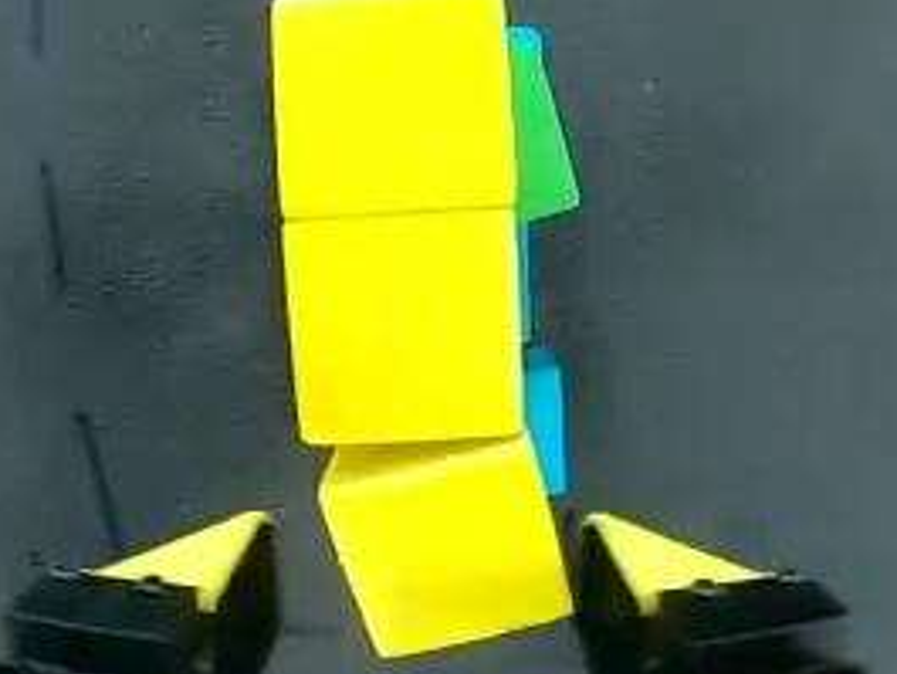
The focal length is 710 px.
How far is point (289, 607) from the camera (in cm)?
18.6
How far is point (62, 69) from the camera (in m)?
0.18
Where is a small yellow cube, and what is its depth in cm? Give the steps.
Pixel: (404, 306)
Endpoints: (398, 219), (411, 442)
Size in pixels = √((411 - 398)² + (442 - 219)²) = 223 px
Physical size ≈ 3.0 cm
Distance from the camera = focal length × physical size / size in pixels = 710 × 3.0 / 223 = 9.6 cm
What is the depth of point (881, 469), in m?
0.18
